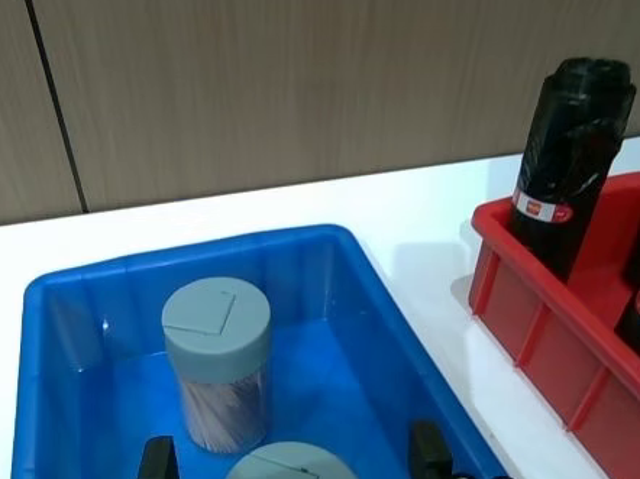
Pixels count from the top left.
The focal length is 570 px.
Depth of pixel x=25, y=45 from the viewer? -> 14.7 inches
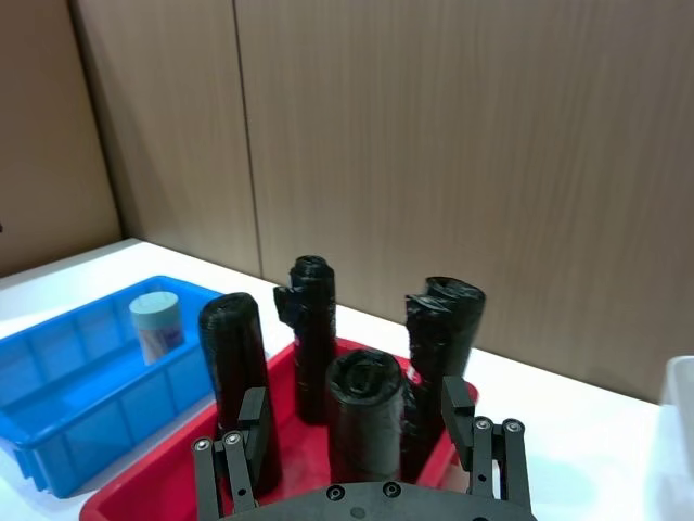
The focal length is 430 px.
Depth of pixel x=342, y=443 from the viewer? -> 8.9 inches
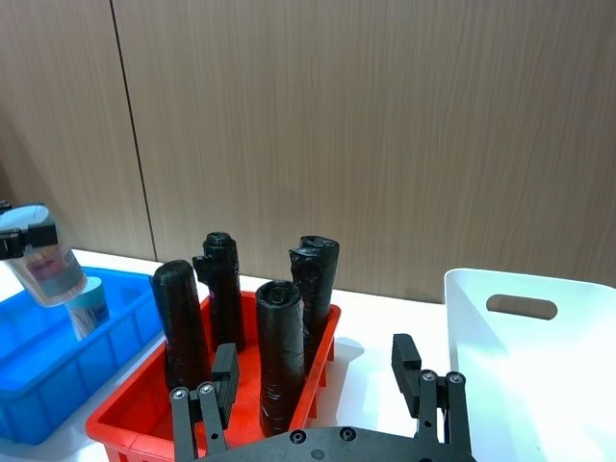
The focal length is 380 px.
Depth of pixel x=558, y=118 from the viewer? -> 18.7 inches
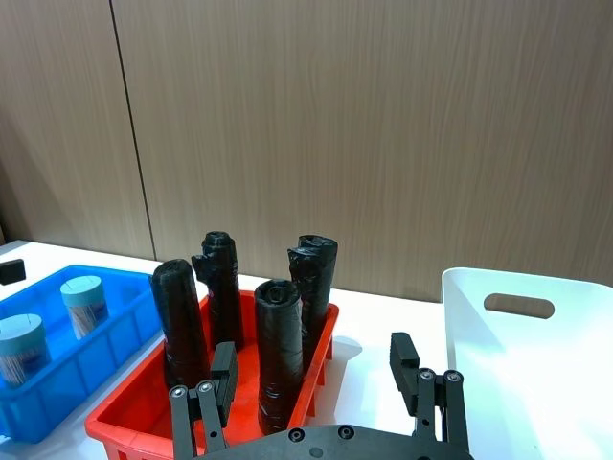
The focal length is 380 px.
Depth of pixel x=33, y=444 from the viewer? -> 14.7 inches
